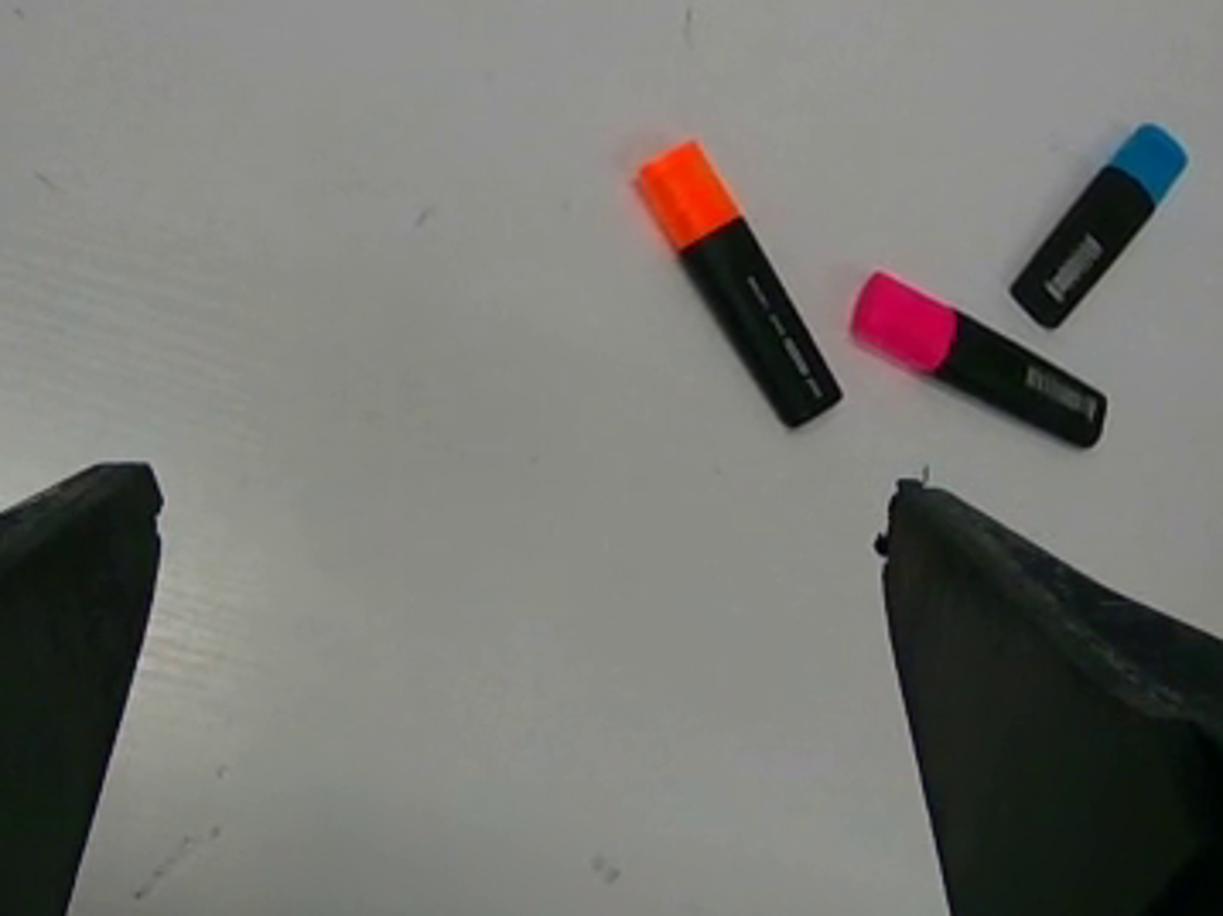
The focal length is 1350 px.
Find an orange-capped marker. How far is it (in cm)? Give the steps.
Position in the image: (698, 220)
Opposite edges: (663, 157), (816, 412)
Apparent span = √((816 - 663)² + (412 - 157)²) = 297 px
Physical span ≈ 10.1 cm
Distance from the camera = focal length · physical span / apparent span = 1350 · 10.1 / 297 = 45.9 cm
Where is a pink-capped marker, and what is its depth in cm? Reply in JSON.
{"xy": [913, 326], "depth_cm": 47.2}
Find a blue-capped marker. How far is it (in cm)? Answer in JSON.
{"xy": [1108, 213], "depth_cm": 52.0}
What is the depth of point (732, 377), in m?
0.460
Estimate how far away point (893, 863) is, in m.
0.430
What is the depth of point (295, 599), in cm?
39.2
